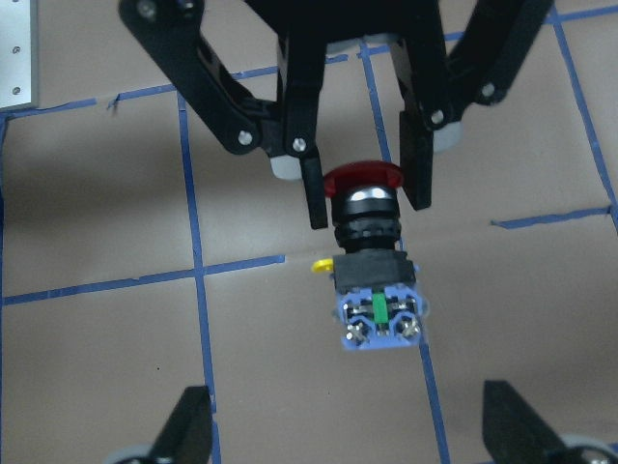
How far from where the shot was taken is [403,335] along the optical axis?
155 millimetres

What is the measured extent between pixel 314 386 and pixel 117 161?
361mm

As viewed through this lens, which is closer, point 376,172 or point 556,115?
point 376,172

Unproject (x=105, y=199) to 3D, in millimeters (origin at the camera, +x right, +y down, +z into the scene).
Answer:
(-252, -40, 552)

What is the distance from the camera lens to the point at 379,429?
18.69 inches

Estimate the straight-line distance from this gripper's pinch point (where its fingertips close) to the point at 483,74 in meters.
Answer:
0.127

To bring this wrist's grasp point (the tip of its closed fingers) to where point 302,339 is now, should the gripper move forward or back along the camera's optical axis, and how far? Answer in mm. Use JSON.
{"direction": "forward", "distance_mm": 340}

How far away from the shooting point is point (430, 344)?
1.604ft

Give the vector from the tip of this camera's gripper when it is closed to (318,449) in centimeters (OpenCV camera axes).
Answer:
(-0.4, 17.3, 31.5)

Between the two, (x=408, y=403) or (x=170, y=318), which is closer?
(x=408, y=403)

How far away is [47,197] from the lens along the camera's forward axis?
558mm

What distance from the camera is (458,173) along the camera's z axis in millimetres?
526

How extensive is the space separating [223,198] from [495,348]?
0.351 metres

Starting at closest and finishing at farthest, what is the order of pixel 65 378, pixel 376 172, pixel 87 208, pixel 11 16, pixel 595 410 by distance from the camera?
pixel 376 172 < pixel 595 410 < pixel 65 378 < pixel 87 208 < pixel 11 16

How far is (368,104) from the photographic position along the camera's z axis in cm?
55.2

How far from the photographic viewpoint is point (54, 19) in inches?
24.08

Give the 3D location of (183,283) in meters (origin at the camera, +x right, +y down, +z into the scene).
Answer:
(-0.148, 0.060, 0.523)

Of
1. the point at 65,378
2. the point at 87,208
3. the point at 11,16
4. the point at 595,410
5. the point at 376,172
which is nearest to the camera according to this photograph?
the point at 376,172

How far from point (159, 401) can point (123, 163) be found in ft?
0.944

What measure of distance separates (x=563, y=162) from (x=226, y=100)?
48.5 cm

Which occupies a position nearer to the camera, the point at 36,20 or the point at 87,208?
the point at 87,208

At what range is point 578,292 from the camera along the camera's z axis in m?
0.488

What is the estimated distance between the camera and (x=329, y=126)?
55.0cm

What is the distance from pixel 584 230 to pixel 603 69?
20.4cm

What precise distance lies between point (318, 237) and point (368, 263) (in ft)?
1.162

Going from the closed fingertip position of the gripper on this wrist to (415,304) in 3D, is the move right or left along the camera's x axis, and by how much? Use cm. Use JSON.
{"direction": "right", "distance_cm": 2.5}

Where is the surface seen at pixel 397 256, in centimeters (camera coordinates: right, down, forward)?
(3.2, 0.9, 16.8)
